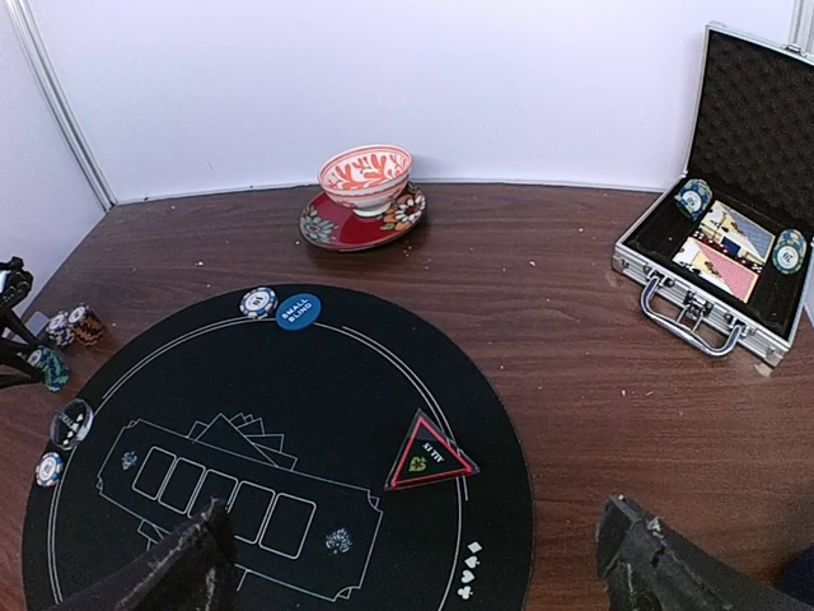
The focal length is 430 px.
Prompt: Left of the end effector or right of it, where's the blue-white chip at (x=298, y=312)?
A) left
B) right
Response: A

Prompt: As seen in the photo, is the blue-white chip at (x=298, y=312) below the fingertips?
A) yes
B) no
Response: B

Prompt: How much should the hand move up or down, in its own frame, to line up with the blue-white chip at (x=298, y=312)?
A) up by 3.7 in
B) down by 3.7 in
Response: B

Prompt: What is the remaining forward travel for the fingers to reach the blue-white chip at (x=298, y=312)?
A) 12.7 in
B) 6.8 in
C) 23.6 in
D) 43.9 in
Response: A

